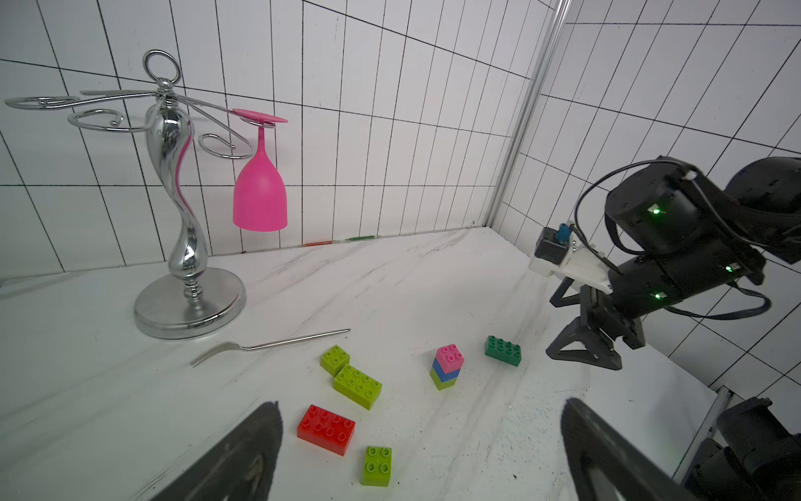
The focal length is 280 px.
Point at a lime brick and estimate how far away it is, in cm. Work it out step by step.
Pixel: (354, 383)
Opposite edges: (337, 373), (376, 398)
Apparent span = √((376 − 337)² + (398 − 373)²) = 46 px
Actual span ≈ 6.4 cm
Depth = focal length × actual span ÷ apparent span = 280 × 6.4 ÷ 46 = 39.0 cm
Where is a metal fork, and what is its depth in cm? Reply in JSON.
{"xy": [229, 345], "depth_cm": 41.5}
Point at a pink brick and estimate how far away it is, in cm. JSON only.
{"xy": [449, 357], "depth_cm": 42.7}
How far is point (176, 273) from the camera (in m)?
0.421
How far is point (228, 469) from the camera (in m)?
0.071
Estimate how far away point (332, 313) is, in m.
0.512
